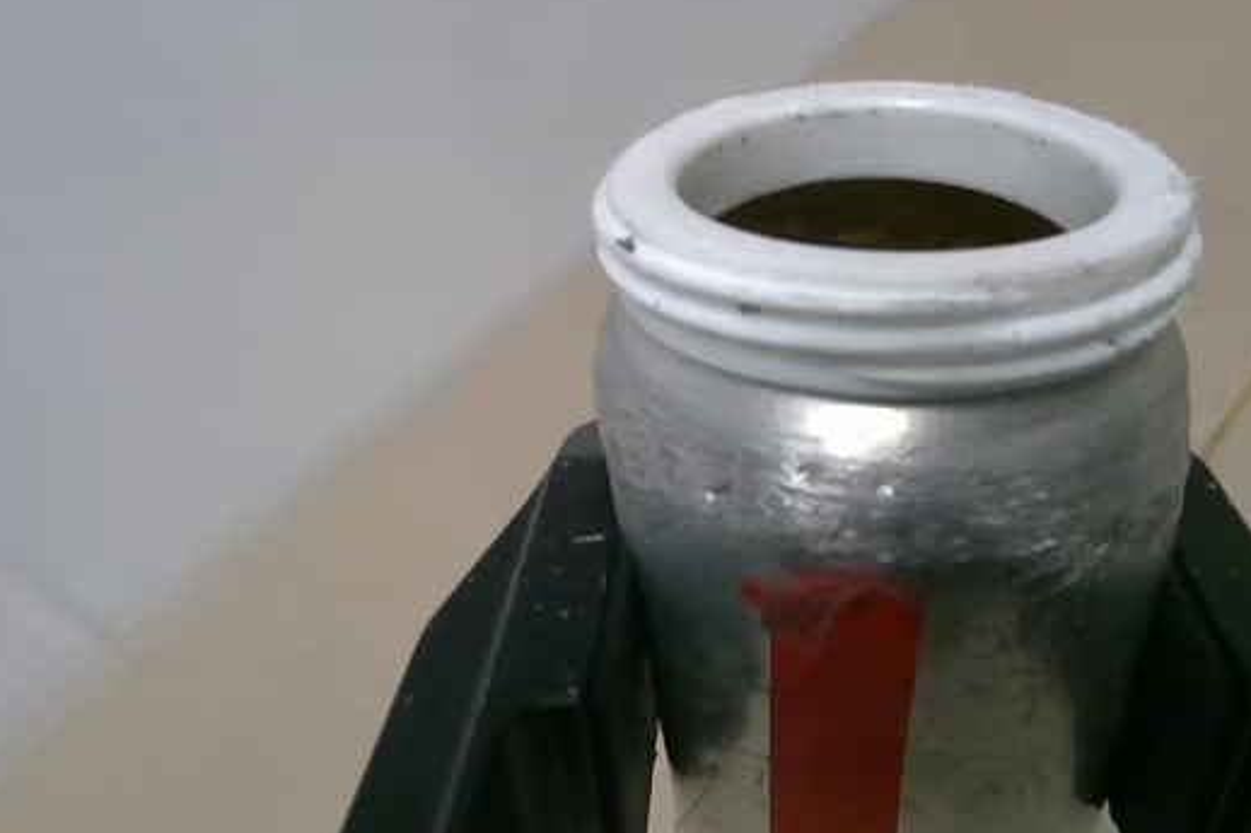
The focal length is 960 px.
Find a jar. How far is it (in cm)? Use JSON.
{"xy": [892, 404], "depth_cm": 5.5}
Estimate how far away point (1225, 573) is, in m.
0.07
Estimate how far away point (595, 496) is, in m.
0.07
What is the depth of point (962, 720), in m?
0.06
